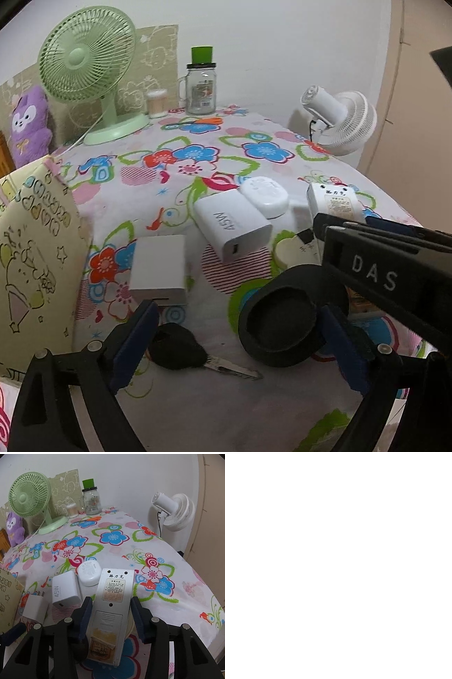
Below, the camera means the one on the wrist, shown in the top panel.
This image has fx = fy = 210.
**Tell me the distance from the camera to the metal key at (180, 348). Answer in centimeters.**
It's roughly 11.4 centimeters from the lens.

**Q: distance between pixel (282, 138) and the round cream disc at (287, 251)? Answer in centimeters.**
I get 28.7 centimeters.

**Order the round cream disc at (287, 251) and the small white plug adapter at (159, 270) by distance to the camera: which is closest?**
That's the small white plug adapter.

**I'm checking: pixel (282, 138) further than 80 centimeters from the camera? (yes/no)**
no

